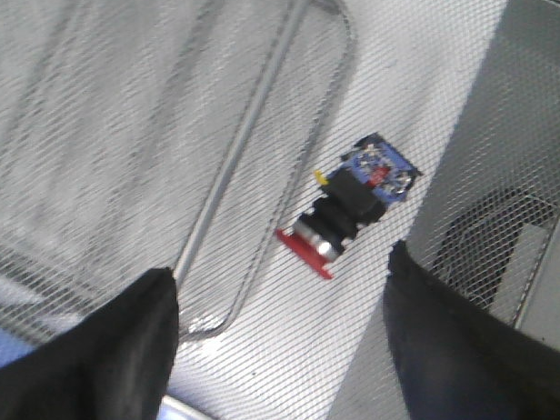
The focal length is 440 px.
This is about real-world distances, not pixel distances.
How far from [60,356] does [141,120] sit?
11.57 inches

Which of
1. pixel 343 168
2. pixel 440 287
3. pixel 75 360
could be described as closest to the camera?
pixel 75 360

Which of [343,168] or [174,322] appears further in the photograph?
[343,168]

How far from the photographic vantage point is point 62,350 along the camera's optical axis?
0.075 m

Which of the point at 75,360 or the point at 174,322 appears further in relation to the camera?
the point at 174,322

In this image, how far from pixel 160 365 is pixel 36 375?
0.036 metres

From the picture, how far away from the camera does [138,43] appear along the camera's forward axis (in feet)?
1.118

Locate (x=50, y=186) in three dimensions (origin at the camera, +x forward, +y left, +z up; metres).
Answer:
(0.344, 0.176, 0.018)

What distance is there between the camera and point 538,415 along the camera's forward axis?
0.061 meters

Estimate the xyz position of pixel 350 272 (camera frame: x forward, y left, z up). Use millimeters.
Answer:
(341, -54, -47)

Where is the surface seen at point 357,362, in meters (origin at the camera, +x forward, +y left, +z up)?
(0.342, -0.058, -0.114)

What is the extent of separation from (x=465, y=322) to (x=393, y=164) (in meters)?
0.146

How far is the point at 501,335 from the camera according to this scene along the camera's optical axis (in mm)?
79

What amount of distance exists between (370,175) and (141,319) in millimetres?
154

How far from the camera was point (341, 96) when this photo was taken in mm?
343

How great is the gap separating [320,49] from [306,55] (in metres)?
0.012

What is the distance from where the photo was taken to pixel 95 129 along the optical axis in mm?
343

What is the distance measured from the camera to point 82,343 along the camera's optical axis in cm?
7.8

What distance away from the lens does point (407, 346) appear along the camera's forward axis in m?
0.102

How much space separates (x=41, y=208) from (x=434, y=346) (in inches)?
13.12

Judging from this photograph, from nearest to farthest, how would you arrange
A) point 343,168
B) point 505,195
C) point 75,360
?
point 75,360, point 343,168, point 505,195

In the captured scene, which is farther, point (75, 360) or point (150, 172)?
point (150, 172)

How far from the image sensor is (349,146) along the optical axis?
1.122ft
